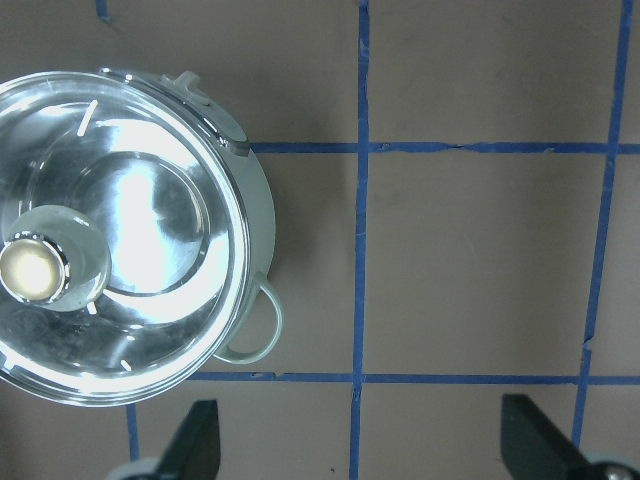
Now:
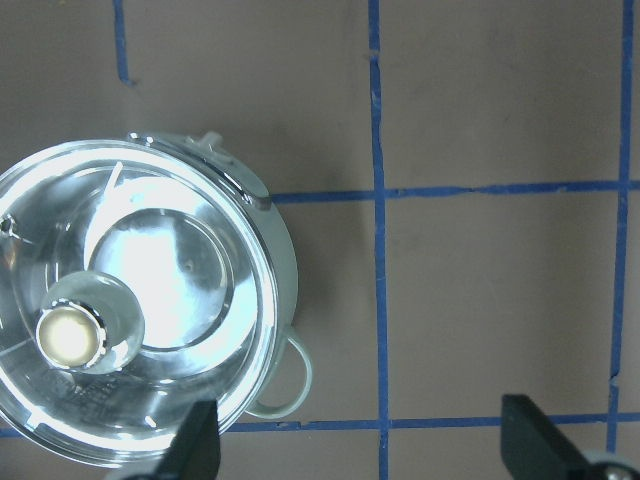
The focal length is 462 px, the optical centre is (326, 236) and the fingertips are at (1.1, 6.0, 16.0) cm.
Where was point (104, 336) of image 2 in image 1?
[67, 272]
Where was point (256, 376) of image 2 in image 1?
[225, 322]
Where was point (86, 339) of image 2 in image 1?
[49, 274]
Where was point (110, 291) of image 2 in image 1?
[77, 228]
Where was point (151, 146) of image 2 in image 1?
[127, 83]
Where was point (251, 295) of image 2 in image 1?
[225, 242]
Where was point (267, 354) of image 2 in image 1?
[236, 300]
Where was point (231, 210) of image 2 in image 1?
[204, 152]
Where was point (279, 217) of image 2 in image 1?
[258, 166]
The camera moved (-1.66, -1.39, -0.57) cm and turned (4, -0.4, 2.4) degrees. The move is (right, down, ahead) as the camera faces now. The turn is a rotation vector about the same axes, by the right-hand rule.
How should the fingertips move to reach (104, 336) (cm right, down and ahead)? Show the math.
Same point in image 1: (67, 272)
Lens distortion: small
With the camera's turn undone = (67, 272) rotated by (-4, 0.4, -2.4) degrees = (71, 315)
Disparity in x = 71 − 104 = -33 px
Pixels from centre = 71 − 326 = -255 px
Depth = (focal length × move right − pixels from centre × move ahead) ÷ disparity = (462 × (-1.66) − (-255) × (-0.57)) ÷ (-33) = (-766.92 − 145.35) ÷ (-33) = -912.27 ÷ (-33) = 27.6 cm
Right of the camera = (x − centre x) × depth ÷ focal length = (104 − 326) × 27.6 ÷ 462 = -13.3 cm
Down from the camera = (y − centre y) × depth ÷ focal length = (336 − 236) × 27.6 ÷ 462 = 6.0 cm
From the fingertips = (right, down, depth) − fingertips = (-13.3, 6.0, 27.6) − (1.1, 6.0, 16.0) = (-14.4, 0.0, 11.6) cm
Is that point where the fingertips would close? no
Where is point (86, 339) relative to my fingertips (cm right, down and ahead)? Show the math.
Same point in image 1: (49, 274)
Lens distortion: small
With the camera's turn undone = (49, 274) rotated by (-4, 0.4, -2.4) degrees = (53, 318)
Disparity in x = 53 − 86 = -33 px
Pixels from centre = 53 − 326 = -273 px
Depth = (focal length × move right − pixels from centre × move ahead) ÷ disparity = (462 × (-1.66) − (-273) × (-0.57)) ÷ (-33) = (-766.92 − 155.61) ÷ (-33) = -922.53 ÷ (-33) = 28.0 cm
Right of the camera = (x − centre x) × depth ÷ focal length = (86 − 326) × 28.0 ÷ 462 = -14.5 cm
Down from the camera = (y − centre y) × depth ÷ focal length = (339 − 236) × 28.0 ÷ 462 = 6.2 cm
From the fingertips = (right, down, depth) − fingertips = (-14.5, 6.2, 28.0) − (1.1, 6.0, 16.0) = (-15.6, 0.2, 12.0) cm
Is that point where the fingertips would close? no
